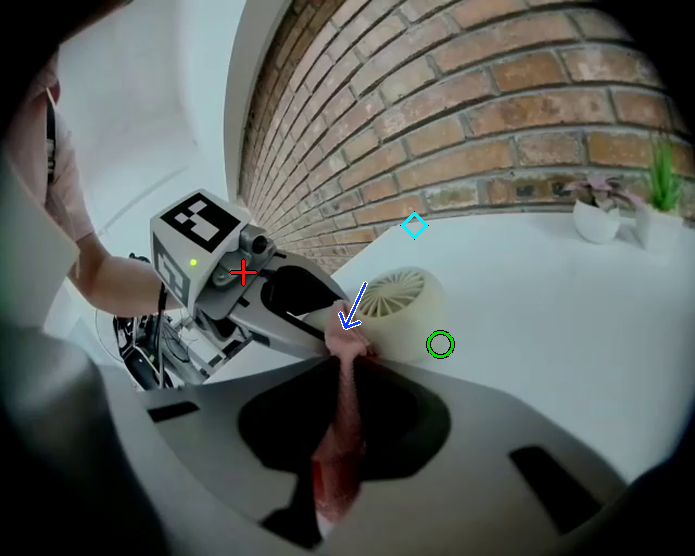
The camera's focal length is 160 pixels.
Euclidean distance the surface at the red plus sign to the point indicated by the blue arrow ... 10 centimetres.
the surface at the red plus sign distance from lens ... 13 centimetres.
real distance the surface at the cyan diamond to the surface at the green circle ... 30 centimetres.
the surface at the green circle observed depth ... 11 centimetres.
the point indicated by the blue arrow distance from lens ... 12 centimetres.
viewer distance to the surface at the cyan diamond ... 35 centimetres.
